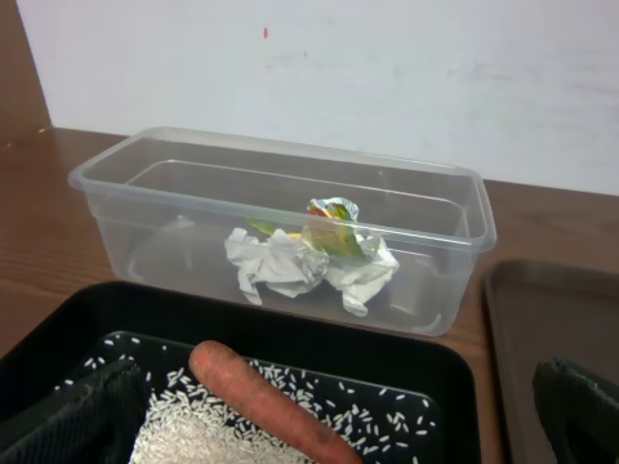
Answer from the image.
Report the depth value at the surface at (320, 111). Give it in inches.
About 23.0 in.
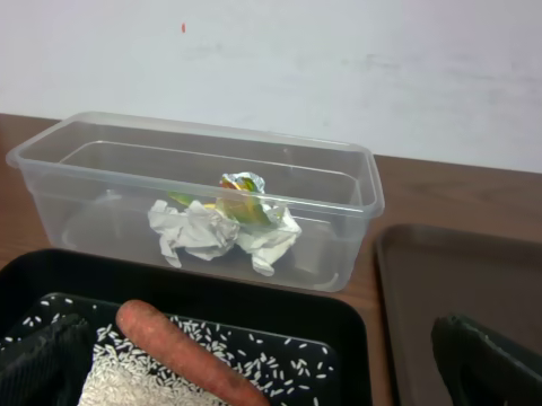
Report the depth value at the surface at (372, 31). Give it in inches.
About 20.3 in.
